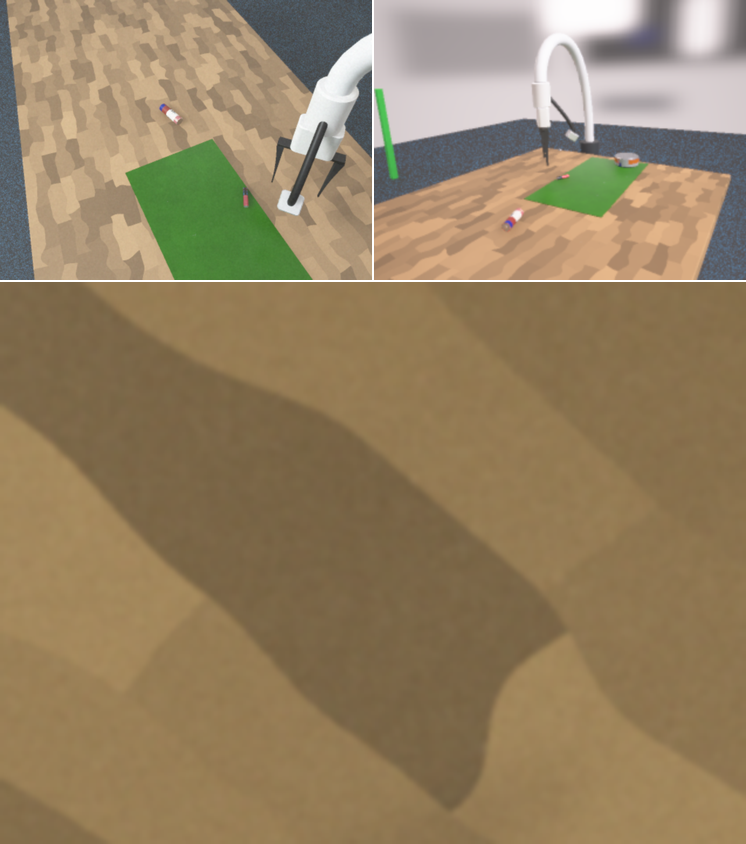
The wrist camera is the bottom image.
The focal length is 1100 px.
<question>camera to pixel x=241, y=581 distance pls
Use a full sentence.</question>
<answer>From the viewpoint of this photo, pixel x=241, y=581 is 14cm away.</answer>
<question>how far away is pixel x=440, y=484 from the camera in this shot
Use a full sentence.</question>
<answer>The distance from the camera to pixel x=440, y=484 is 13cm.</answer>
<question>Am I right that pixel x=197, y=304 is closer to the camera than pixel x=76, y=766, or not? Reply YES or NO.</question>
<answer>YES</answer>
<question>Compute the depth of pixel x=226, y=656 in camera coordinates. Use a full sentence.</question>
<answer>The depth of pixel x=226, y=656 is 15cm.</answer>
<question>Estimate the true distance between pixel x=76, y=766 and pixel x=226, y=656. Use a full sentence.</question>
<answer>The actual distance between pixel x=76, y=766 and pixel x=226, y=656 is close to 3cm.</answer>
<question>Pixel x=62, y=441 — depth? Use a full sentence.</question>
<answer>From the lens, pixel x=62, y=441 is about 14cm away.</answer>
